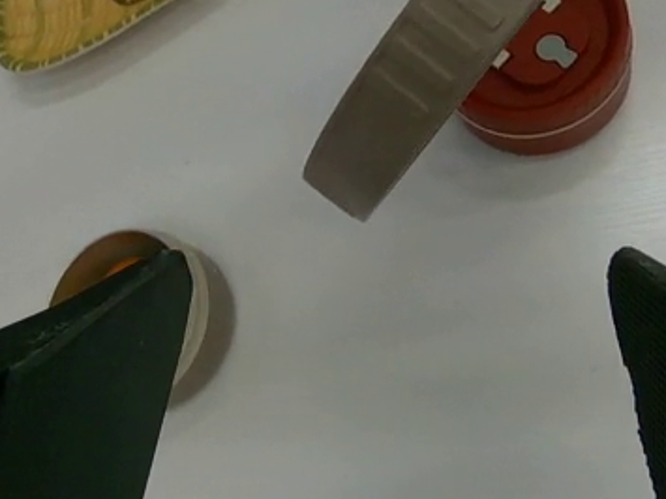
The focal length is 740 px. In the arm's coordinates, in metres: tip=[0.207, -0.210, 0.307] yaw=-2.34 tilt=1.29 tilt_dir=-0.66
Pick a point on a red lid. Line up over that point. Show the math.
Red lid: pixel (556, 85)
Going straight down, the gripper lands at: (589, 405)
Offset right in the picture ≈ 0.007 m, after correcting for the viewing angle (in raw pixels, the point is left of the landing spot)
Offset up in the picture ≈ 0.165 m
Picture right, in the arm's axes = (cos(yaw), sin(yaw)) = (cos(-2.34), sin(-2.34)) = (-0.696, -0.718)
Picture up, in the arm's axes = (-sin(yaw), cos(yaw)) = (0.718, -0.696)
Move = offset right × picture right + offset up × picture up = 0.007 × (-0.696, -0.718) + 0.165 × (0.718, -0.696) = (0.114, -0.120) m
Goal = tip + move = (0.207, -0.210) + (0.114, -0.120) = (0.321, -0.330) m
Length of the move = √(0.114² + (-0.120)²) = 0.166 m
Lined up to begin with (within 0.02 m)? 0.166 ≥ 0.02, so no
